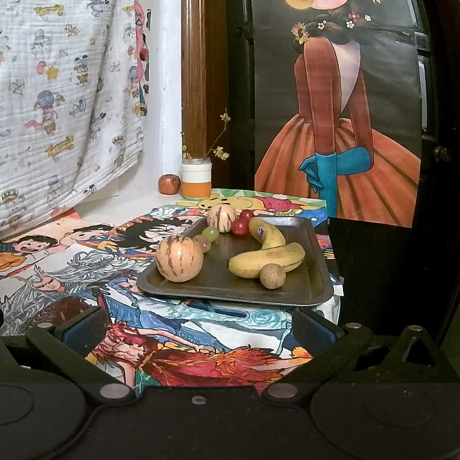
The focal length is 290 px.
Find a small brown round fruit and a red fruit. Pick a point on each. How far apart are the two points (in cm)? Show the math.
Small brown round fruit: at (271, 275), depth: about 27.7 cm
Red fruit: at (239, 229), depth: about 45.1 cm
Offset across the image: about 5.3 cm
Depth offset = 45.1 - 27.7 = 17.4 cm
Straight-line distance = sqrt(offset across the image^2 + depth offset^2) = sqrt(5.3^2 + 17.4^2) = 18.2 cm
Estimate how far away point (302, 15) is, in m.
0.704
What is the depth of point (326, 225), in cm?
46.8
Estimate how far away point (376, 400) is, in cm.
4.5
